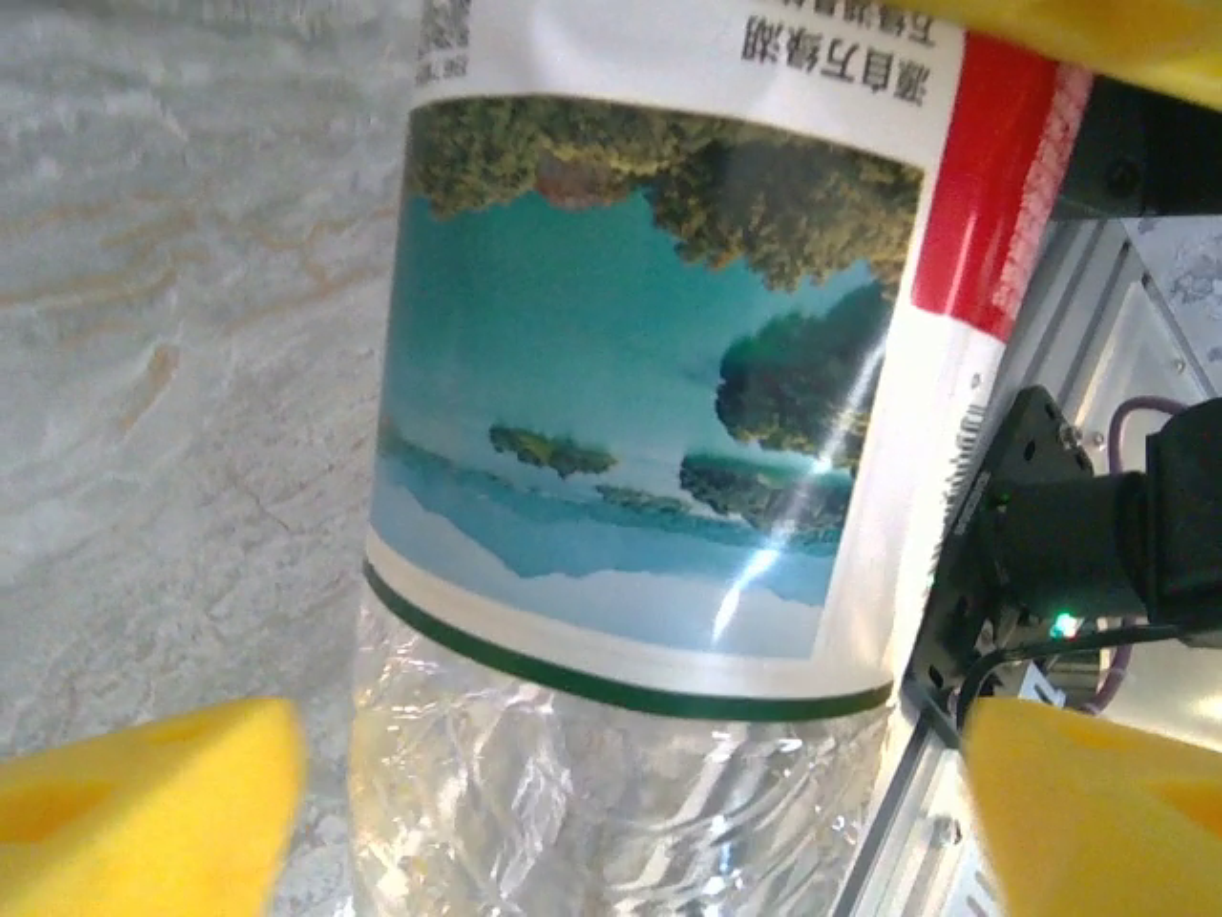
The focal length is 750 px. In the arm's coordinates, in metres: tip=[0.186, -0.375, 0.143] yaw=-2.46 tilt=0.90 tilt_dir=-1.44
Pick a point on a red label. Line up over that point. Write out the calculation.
Red label: at (1020, 104)
Going straight down, the gripper lands at: (630, 741)
Offset right in the image ≈ 0.001 m
Offset up in the image ≈ 0.053 m
Image right, in the arm's axes = (cos(yaw), sin(yaw)) = (cos(-2.46), sin(-2.46)) = (-0.777, -0.630)
Image up, in the arm's axes = (-sin(yaw), cos(yaw)) = (0.630, -0.777)
Move = offset right × image right + offset up × image up = 0.001 × (-0.777, -0.630) + 0.053 × (0.630, -0.777) = (0.033, -0.042) m
Target = tip + move = (0.186, -0.375) + (0.033, -0.042) = (0.219, -0.417) m
Distance to move = √(0.033² + (-0.042)²) = 0.053 m
Lined up already (within 0.02 m)? 0.053 ≥ 0.02, so no
